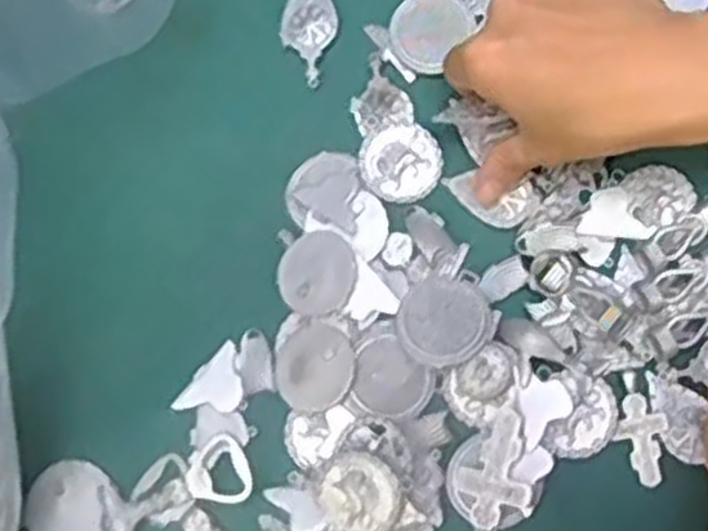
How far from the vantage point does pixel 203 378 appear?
45.7 centimetres

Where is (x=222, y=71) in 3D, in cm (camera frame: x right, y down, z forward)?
(-6.0, -9.2, 48.6)

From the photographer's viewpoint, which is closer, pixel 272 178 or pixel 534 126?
pixel 534 126

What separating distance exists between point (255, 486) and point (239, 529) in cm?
1.9

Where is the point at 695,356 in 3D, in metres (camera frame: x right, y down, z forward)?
(0.146, 0.039, 0.407)

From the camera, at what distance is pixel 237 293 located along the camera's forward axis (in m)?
0.467

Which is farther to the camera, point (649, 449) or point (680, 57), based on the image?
point (649, 449)

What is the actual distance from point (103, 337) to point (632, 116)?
26.0 cm

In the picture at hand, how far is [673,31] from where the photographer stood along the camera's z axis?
34.2 centimetres

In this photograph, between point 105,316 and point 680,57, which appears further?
point 105,316

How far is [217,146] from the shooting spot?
482 mm

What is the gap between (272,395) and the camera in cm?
44.8

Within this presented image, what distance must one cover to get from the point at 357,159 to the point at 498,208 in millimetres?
69

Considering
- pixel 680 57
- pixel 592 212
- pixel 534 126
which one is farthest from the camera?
pixel 592 212

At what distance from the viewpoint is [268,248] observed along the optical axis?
0.468m

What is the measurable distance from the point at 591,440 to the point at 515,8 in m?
0.183

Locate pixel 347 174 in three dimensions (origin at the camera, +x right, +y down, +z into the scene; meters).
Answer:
(-0.002, -0.041, 0.458)

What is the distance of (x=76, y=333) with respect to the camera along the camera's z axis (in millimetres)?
472

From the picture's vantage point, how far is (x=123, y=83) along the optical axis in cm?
49.3

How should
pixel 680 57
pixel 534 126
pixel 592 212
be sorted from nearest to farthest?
pixel 680 57, pixel 534 126, pixel 592 212

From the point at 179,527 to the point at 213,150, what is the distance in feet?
0.561

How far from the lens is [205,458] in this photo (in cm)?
44.1
